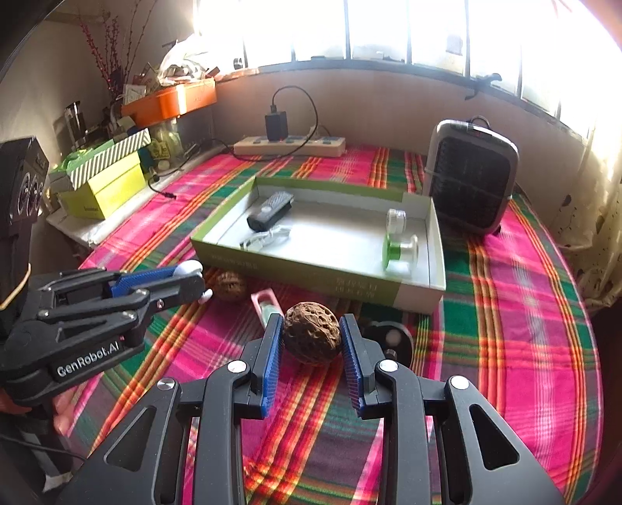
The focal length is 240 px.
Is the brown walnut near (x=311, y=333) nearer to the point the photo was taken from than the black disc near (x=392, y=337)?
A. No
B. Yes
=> B. Yes
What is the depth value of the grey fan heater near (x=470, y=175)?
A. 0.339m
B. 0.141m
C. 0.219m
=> C. 0.219m
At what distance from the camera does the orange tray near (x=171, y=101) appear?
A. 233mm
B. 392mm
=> B. 392mm
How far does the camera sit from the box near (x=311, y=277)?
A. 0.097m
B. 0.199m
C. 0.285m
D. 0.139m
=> B. 0.199m
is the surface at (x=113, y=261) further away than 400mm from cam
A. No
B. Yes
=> A. No
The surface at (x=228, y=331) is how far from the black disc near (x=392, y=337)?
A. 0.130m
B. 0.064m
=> A. 0.130m
